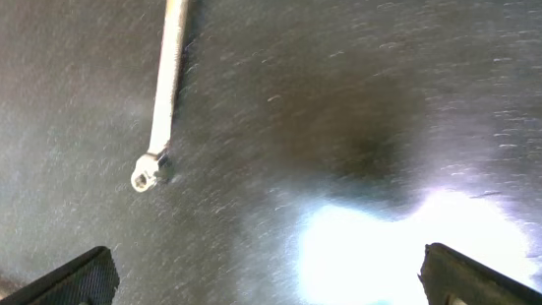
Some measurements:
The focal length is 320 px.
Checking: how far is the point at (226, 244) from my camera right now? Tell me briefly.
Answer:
The point at (226, 244) sits about 24.1 centimeters away.
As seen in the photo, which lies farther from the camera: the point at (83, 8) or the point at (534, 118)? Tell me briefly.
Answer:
Probably the point at (83, 8).
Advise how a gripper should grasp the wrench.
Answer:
Close the fingers across its narrow shaft.
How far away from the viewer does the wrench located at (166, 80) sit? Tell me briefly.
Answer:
24.4 centimeters, roughly.
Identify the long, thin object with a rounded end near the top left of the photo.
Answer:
It looks like a metal wrench with a ring-shaped end.
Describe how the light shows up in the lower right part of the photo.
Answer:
Bright, overexposed glare
